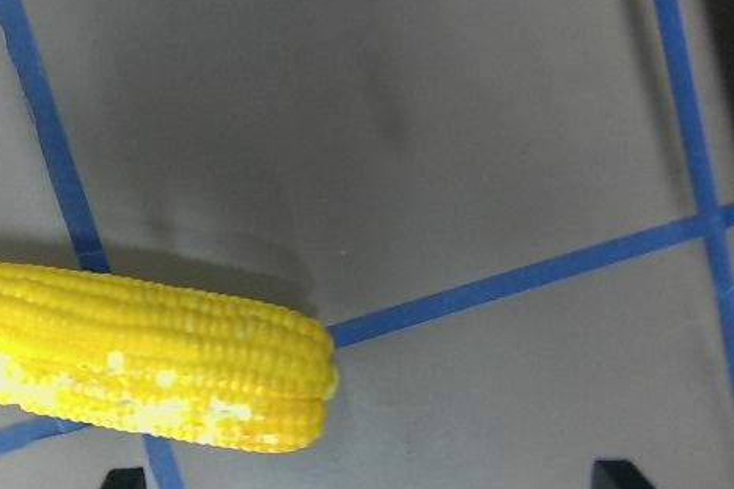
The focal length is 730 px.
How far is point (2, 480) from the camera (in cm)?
28.4
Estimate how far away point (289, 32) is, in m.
0.272
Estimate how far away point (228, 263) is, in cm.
28.2
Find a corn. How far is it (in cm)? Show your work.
Pixel: (120, 352)
Edges: (52, 416), (78, 270)
Size in the image = √((78 − 52)² + (416 − 270)²) = 148 px
Real size ≈ 4.8 cm
Depth = focal length × real size ÷ size in the image = 730 × 4.8 ÷ 148 = 23.7 cm
